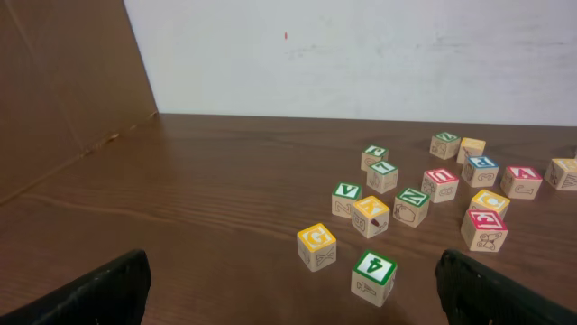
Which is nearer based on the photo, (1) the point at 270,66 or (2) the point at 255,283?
(2) the point at 255,283

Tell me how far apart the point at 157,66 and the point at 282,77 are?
30.2 cm

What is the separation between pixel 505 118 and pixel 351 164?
32.3 centimetres

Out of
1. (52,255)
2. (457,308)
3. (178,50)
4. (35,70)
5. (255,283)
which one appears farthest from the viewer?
(178,50)

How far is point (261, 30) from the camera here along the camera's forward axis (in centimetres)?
57.0

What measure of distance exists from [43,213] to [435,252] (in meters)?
0.514

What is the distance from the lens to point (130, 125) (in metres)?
0.660

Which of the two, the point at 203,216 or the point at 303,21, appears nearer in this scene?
the point at 203,216

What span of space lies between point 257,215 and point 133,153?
12.77 inches

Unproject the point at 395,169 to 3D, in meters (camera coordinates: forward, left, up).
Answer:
(0.385, -0.137, -0.008)

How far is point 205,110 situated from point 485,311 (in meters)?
0.693

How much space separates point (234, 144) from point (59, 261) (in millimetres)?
309

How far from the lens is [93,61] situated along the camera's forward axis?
561 mm

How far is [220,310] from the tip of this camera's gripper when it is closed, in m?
0.207

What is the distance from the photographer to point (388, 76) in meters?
0.552

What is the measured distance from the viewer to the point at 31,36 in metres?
0.460

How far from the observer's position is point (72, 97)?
53.0cm

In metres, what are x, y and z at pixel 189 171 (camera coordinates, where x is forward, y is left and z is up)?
(0.479, 0.165, -0.015)

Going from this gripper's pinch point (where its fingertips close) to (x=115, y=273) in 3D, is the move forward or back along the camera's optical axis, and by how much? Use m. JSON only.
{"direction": "back", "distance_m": 0.017}

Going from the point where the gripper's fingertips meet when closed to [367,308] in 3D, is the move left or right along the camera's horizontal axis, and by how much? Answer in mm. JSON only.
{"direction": "right", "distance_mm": 68}

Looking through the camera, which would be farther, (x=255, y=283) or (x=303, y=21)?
(x=303, y=21)

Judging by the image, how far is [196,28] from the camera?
60.2cm

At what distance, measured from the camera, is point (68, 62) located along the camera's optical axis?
0.518 meters

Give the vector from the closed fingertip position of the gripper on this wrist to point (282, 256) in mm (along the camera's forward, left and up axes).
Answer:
(218, 8, -67)

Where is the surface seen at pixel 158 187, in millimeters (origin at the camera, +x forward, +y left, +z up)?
(447, 203, -37)

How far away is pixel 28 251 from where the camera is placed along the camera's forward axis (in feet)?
1.141

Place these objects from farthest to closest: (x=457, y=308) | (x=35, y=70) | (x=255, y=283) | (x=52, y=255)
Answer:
(x=35, y=70), (x=52, y=255), (x=255, y=283), (x=457, y=308)
